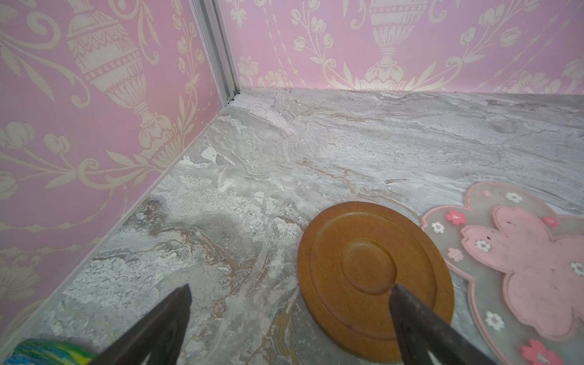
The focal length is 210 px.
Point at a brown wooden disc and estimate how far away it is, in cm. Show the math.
Position in the image: (363, 250)
Edges: (316, 320), (427, 235)
Apparent span = √((427 - 316)² + (320 - 235)²) = 140 px
Physical span ≈ 10.7 cm
Depth = focal length · physical span / apparent span = 210 · 10.7 / 140 = 16.1 cm
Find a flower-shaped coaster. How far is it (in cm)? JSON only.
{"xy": [514, 247], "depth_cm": 16.3}
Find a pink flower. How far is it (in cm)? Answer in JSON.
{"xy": [457, 217], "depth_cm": 18.4}
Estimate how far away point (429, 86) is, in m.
0.37
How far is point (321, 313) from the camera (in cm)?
13.6
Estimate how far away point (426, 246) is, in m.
0.16
